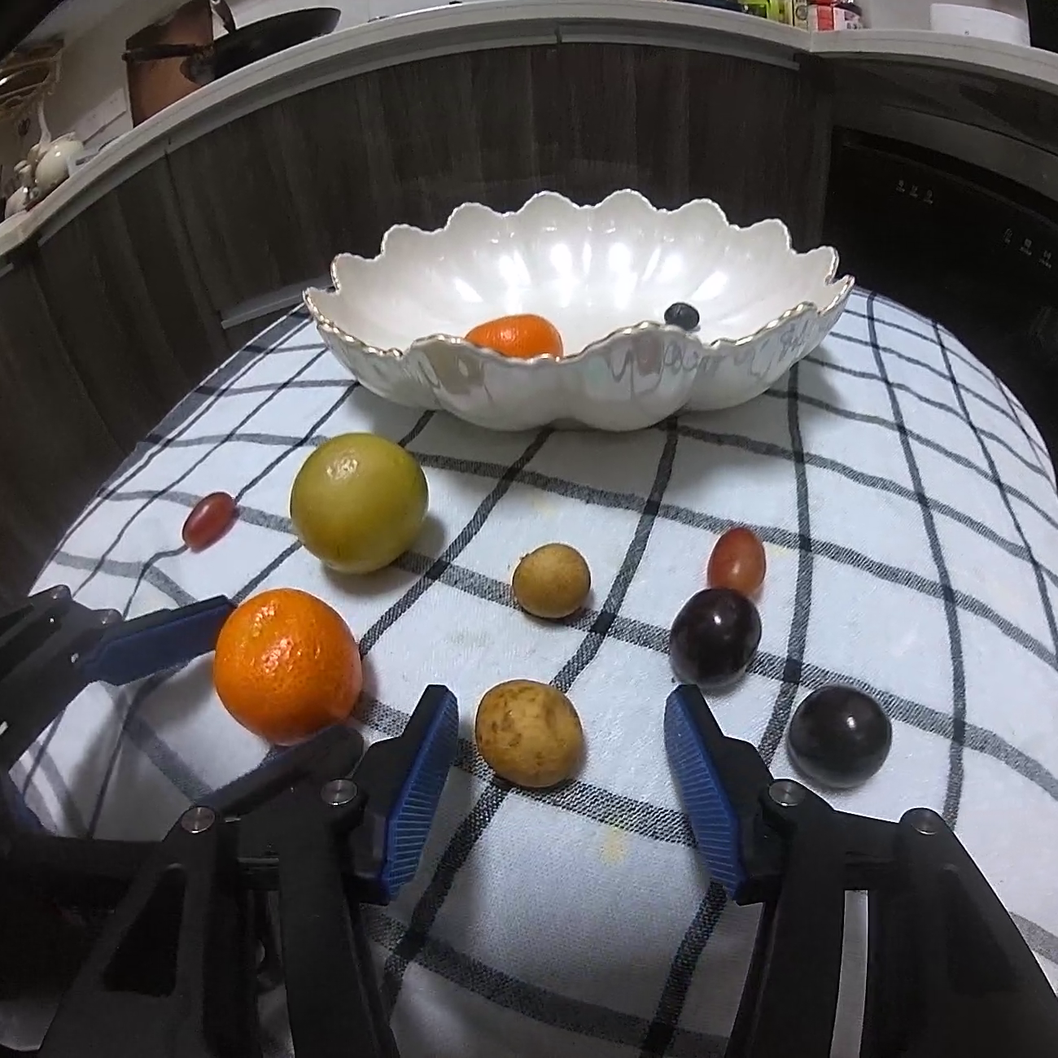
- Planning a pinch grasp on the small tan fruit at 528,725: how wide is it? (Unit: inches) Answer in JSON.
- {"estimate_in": 1.0}
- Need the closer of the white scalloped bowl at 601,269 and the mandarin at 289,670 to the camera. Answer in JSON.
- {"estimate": "mandarin"}
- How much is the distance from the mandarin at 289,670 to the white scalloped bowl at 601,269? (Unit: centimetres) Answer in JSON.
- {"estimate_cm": 33.5}
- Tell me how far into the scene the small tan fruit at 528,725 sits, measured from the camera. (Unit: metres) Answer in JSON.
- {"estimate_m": 0.105}
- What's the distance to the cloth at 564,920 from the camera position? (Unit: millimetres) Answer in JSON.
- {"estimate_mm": 97}
